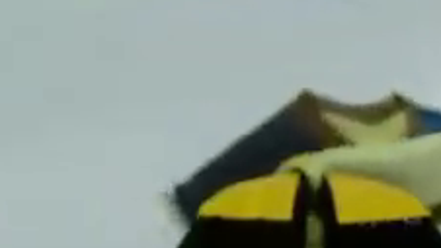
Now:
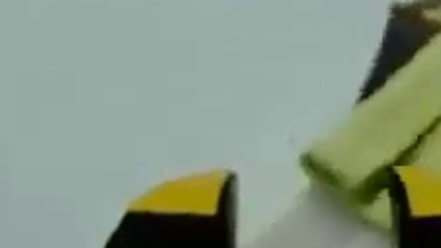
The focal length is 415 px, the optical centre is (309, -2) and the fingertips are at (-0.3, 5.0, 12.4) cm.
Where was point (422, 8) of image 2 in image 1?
[324, 108]
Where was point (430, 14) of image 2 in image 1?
[329, 118]
